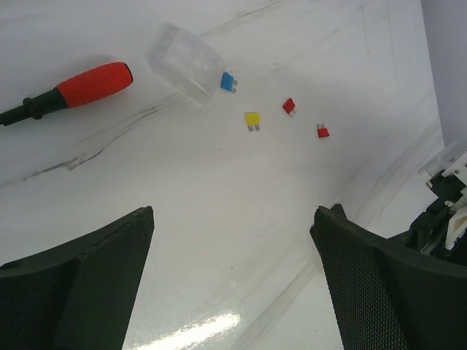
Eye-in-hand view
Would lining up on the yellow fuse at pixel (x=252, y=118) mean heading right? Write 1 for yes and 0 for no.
1
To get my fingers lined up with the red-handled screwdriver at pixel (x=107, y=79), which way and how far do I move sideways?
9.3 centimeters left
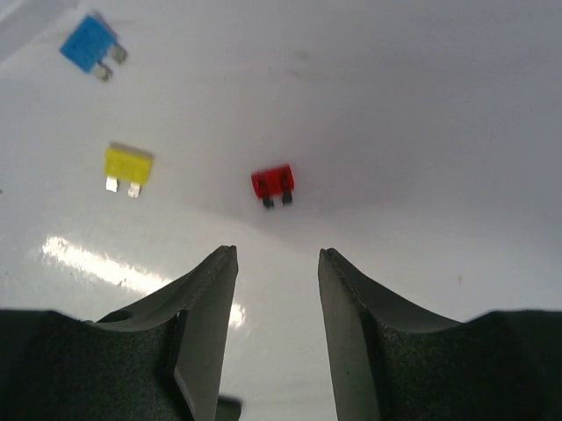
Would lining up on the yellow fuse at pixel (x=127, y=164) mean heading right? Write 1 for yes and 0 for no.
0
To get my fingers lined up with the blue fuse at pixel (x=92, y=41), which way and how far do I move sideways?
6.9 centimeters left
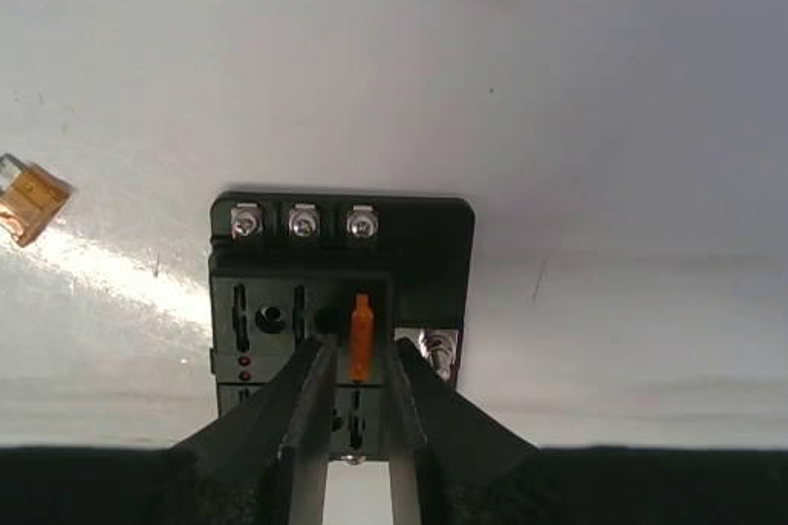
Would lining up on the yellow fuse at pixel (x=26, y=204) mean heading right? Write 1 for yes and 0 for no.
0
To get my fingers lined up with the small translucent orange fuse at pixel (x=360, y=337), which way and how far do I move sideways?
0.3 centimeters right
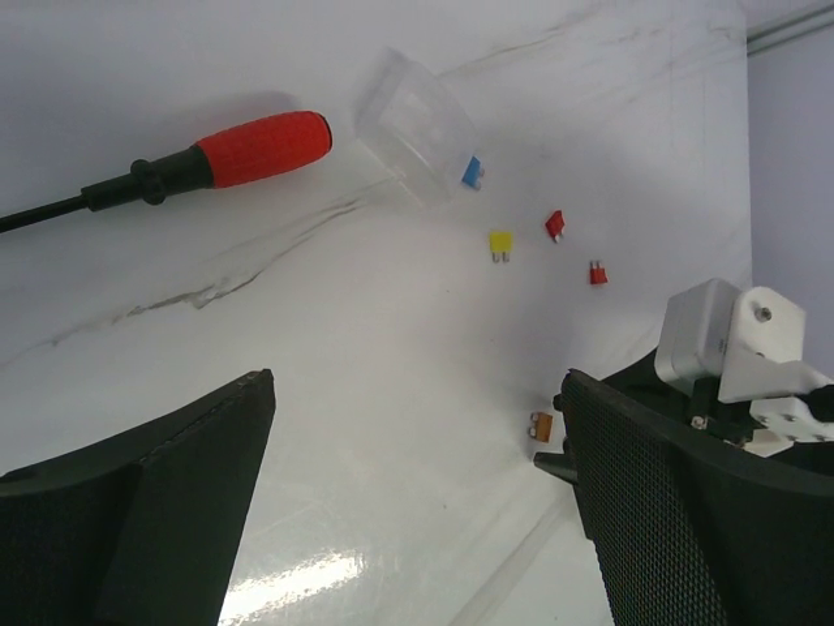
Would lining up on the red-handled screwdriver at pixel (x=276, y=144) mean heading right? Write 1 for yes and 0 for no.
0
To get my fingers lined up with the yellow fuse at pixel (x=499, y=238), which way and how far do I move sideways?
5.9 centimeters right
